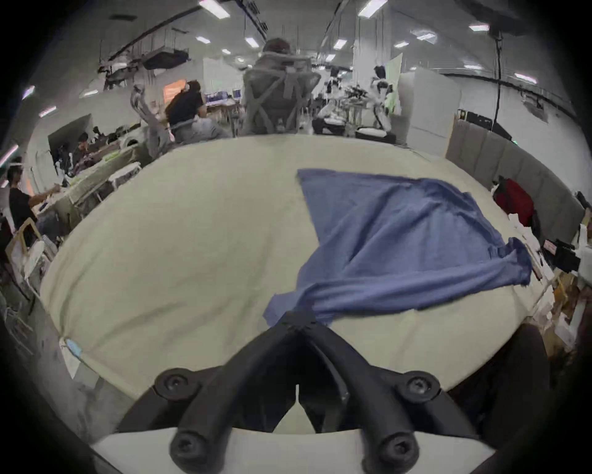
[INFO] the spot at pixel <222, 230> camera depth: 11 in
[INFO] depth reading for the spot at pixel <393, 336>: 6 in
[INFO] the spot at pixel <361, 197> rearward offset from the spot at pixel <175, 247>: 4 in
[INFO] camera-to-spot at pixel <368, 171> distance: 20 in
[INFO] camera depth of the spot at pixel <169, 196>: 15 in
